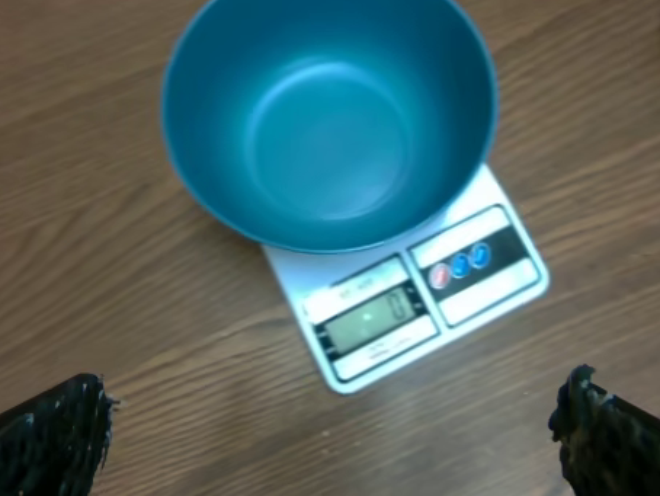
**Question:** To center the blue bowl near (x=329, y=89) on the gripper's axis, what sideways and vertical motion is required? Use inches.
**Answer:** The move is 0.2 inches to the left and 0.9 inches up.

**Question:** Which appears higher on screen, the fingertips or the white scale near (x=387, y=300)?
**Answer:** In the image, the white scale near (x=387, y=300) appears higher than the fingertips.

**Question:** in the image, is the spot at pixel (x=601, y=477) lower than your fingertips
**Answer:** Yes.

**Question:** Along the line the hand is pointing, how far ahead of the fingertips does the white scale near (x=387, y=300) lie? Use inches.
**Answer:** 6.7 inches more.

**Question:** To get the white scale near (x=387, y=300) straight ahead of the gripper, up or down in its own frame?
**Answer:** In the end effector's frame, pointing straight at the white scale near (x=387, y=300) requires the gripper to move down.

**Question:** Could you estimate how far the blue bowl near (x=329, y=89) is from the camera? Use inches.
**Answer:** It's about 12.0 inches away.

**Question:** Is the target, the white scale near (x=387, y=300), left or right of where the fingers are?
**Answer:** I'd say right.

